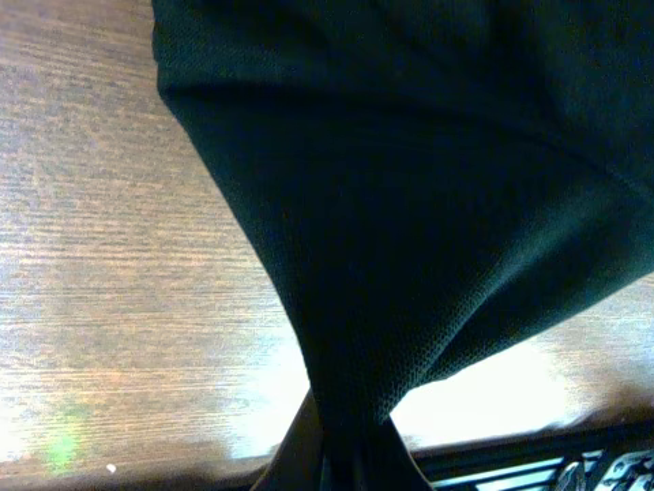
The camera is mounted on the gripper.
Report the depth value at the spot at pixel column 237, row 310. 20.5 cm
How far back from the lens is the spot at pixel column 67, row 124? 15.0 cm
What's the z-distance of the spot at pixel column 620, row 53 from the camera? 19.9 cm
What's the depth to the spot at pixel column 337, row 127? 17.0 cm
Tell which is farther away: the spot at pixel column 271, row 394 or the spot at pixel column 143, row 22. The spot at pixel column 271, row 394
